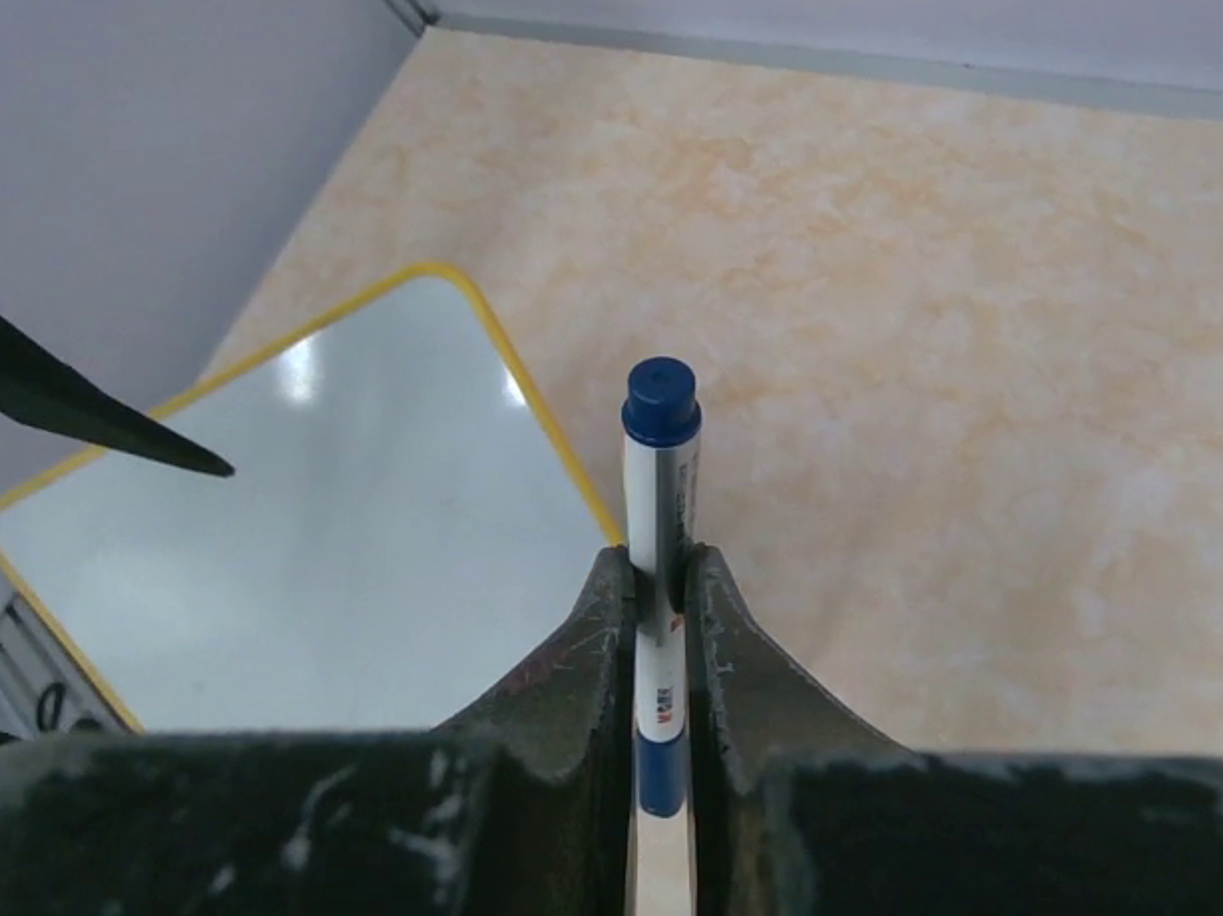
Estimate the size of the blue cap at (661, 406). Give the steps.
Physical size ≈ 1.2 cm
Endpoints: (661, 357), (661, 447)
Size in the image = 447 - 357 = 90 px
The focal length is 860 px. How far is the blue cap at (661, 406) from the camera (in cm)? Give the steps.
Distance from the camera = focal length × physical size / size in the image = 860 × 1.2 / 90 = 11.5 cm
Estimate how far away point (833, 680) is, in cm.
46.8
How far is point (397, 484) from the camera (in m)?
0.43
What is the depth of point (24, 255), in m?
0.75
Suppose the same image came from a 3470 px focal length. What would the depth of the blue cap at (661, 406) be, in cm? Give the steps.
Distance from the camera = focal length × physical size / size in the image = 3470 × 1.2 / 90 = 46.3 cm
